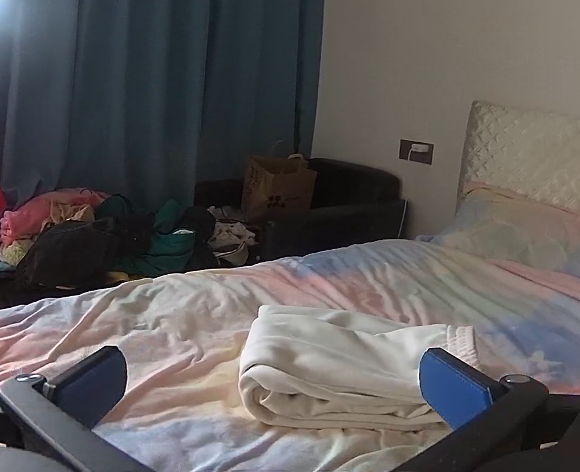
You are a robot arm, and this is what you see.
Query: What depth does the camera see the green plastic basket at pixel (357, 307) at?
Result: No green plastic basket in view
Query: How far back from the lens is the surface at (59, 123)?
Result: 1.61 meters
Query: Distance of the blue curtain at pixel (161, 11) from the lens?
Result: 1.70 meters
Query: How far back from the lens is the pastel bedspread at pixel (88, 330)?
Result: 0.69 meters
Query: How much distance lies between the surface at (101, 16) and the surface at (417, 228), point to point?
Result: 1.59 meters
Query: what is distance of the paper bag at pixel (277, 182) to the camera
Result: 1.96 meters
